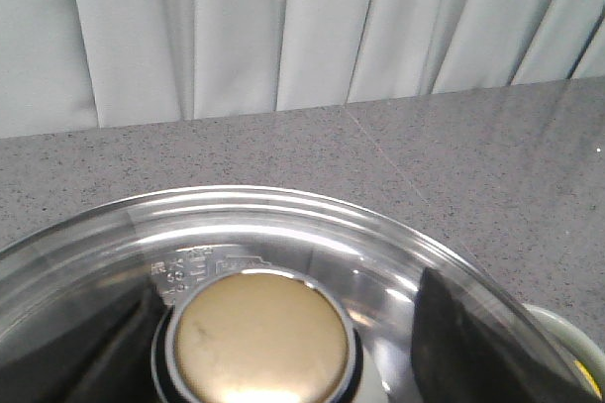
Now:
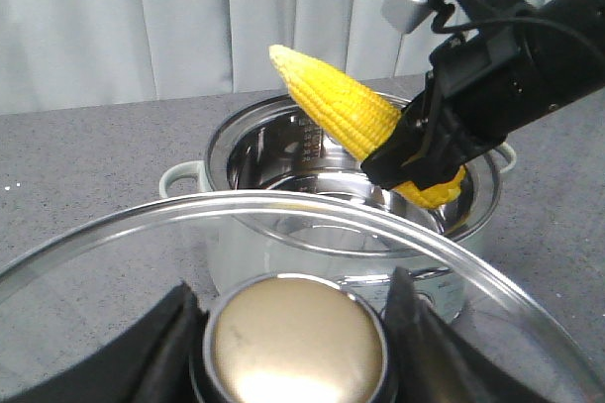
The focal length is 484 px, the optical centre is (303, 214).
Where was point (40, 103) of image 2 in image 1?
out of view
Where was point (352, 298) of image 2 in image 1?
moved
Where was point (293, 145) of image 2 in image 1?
hidden
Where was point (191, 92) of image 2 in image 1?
[23, 127]
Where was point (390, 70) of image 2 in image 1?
[342, 95]
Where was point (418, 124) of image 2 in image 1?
out of view
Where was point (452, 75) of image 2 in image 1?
out of view
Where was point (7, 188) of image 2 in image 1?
out of view
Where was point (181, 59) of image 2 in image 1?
out of view
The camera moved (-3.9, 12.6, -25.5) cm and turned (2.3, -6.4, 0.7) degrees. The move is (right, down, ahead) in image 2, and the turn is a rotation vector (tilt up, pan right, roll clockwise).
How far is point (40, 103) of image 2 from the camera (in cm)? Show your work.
In image 1: out of view, so can't triangulate
Depth ≈ 68.4 cm
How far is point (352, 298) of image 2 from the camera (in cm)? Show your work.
In image 1: it moved, so can't triangulate
Depth ≈ 10.7 cm
